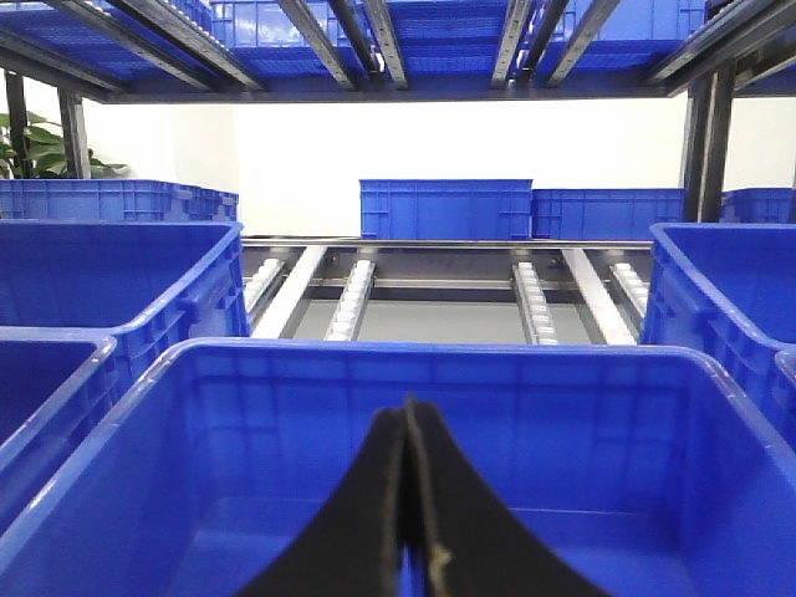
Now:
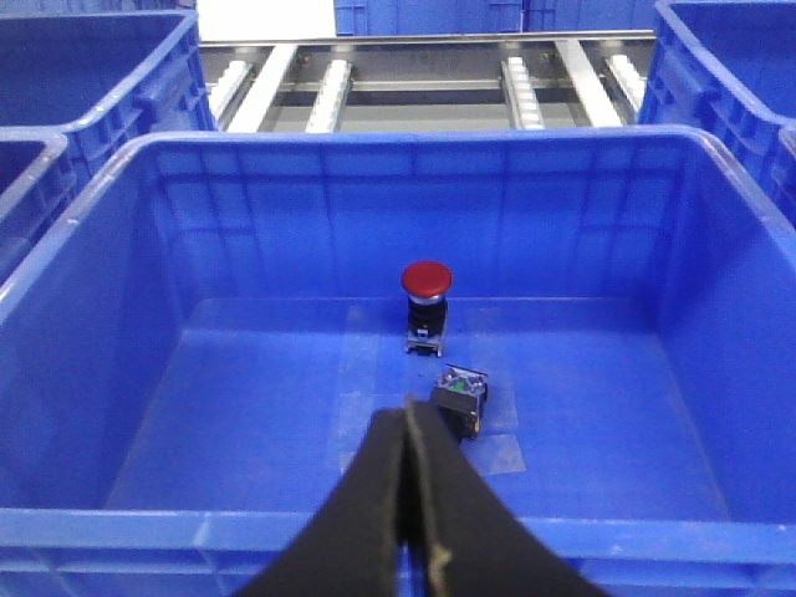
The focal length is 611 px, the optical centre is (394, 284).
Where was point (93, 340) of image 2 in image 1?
[113, 544]
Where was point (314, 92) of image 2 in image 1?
[339, 287]
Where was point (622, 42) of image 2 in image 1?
[624, 252]
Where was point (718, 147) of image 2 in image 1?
[718, 370]
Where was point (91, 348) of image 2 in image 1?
[110, 553]
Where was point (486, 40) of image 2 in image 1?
[498, 247]
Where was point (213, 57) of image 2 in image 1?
[250, 255]
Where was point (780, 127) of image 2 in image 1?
[776, 351]
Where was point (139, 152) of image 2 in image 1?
[180, 355]
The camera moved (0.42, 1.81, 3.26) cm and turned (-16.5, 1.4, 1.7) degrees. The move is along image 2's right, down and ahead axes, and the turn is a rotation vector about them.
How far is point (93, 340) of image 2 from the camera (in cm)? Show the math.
Match in image 1: (113, 544)
Lens distortion: small
Without the rotation = (113, 544) rotated by (16.5, -1.4, -1.7) degrees = (122, 364)
Parallax in x = 122 - 93 = 29 px
Pixels from centre = 122 - 394 = -272 px
Depth = (focal length * move right - pixels from centre * move ahead) / parallax = (611 * 0.42 - (-272) * 3.26) / 29 = (256.62 - (-886.72)) / 29 = 1143.34 / 29 = 39.4 cm
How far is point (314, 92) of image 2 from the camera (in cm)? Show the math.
Match in image 1: (339, 287)
Lens distortion: small
Without the rotation = (339, 287) rotated by (16.5, -1.4, -1.7) degrees = (319, 108)
Parallax in y = 108 - 92 = 16 px
Pixels from centre = 108 - 284 = -176 px
Depth = (focal length * move down - pixels from centre * move ahead) / parallax = (611 * 1.81 - (-176) * 3.26) / 16 = (1105.91 - (-573.76)) / 16 = 1679.67 / 16 = 105.0 cm
